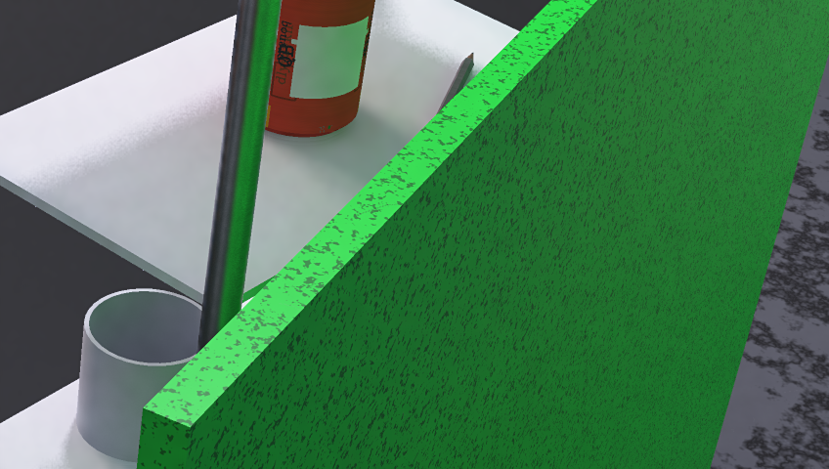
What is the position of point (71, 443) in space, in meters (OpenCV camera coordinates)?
(-0.224, 0.136, 1.418)

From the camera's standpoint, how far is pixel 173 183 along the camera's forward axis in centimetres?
125.1

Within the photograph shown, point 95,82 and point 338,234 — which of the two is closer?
point 338,234

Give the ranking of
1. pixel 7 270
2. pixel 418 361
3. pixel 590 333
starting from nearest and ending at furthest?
pixel 418 361 < pixel 590 333 < pixel 7 270

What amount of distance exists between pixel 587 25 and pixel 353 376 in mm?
277

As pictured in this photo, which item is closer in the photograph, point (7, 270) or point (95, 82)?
point (95, 82)

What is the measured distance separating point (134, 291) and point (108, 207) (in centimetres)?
22.3

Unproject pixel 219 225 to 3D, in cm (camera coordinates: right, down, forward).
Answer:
(-10.1, -0.5, 111.8)

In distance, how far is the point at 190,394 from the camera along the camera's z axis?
0.814 m

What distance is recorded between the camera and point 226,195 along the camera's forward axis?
3.633ft

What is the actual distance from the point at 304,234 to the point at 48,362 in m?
0.342

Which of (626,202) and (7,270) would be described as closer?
(626,202)

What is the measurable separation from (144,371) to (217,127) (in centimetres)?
17.1

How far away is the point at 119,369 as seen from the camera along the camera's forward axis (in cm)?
137.4

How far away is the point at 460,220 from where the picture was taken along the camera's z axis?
105.0 cm

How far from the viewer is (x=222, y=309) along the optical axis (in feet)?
3.753

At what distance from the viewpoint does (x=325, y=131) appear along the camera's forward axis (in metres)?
1.313

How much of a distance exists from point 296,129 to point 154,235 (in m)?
0.142

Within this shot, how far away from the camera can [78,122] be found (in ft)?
4.237

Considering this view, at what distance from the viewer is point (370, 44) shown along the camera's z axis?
143.1 centimetres

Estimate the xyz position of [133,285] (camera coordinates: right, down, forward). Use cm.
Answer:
(-20.6, 3.8, 158.9)

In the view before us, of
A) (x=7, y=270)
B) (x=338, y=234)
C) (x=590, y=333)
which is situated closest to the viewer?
(x=338, y=234)

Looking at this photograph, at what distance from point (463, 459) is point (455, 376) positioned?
10.3 centimetres
